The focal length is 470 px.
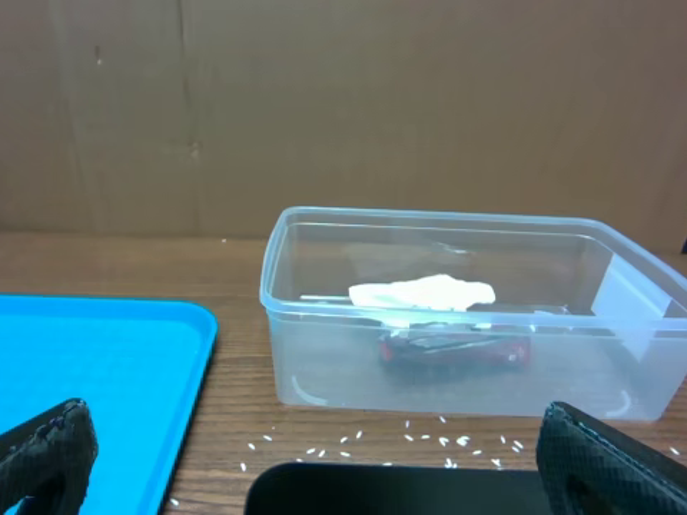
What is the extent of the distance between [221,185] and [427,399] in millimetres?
391

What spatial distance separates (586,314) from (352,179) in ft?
1.004

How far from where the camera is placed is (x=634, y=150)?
1.983 ft

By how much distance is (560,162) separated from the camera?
606 millimetres

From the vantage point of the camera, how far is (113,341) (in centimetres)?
41.2

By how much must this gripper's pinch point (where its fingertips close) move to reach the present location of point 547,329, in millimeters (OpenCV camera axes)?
(137, 12, 213)

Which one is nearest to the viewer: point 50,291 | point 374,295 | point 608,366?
point 608,366

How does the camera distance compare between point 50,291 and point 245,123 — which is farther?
point 245,123

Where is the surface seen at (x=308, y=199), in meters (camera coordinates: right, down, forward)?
(-0.048, -0.077, 0.614)

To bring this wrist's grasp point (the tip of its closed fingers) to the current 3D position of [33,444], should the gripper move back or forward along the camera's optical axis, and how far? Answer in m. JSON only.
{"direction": "back", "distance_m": 0.022}

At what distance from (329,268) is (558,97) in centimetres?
35.0

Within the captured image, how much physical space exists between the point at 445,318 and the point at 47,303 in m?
0.382

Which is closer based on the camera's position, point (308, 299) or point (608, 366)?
point (608, 366)

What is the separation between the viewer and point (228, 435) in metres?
0.325

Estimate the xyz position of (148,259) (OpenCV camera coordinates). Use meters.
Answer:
(-0.245, 0.003, 0.564)

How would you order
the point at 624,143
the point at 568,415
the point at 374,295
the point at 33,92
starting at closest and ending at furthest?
the point at 568,415 → the point at 374,295 → the point at 33,92 → the point at 624,143

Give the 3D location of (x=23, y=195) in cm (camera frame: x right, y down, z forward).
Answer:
(-43.1, -8.4, 59.4)

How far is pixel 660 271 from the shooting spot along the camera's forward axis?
385 millimetres

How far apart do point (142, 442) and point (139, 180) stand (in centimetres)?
38.3

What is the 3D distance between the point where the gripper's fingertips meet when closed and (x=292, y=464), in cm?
17.7

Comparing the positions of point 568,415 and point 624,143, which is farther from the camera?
point 624,143

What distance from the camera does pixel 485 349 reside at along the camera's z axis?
318mm

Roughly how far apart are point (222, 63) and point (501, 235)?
0.365 meters

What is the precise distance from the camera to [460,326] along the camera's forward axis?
30.7 centimetres

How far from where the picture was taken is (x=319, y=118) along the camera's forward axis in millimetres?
566

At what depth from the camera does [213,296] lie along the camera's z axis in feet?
1.623

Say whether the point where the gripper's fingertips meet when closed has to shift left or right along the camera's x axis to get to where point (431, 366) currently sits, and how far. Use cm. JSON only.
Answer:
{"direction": "right", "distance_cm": 6.7}
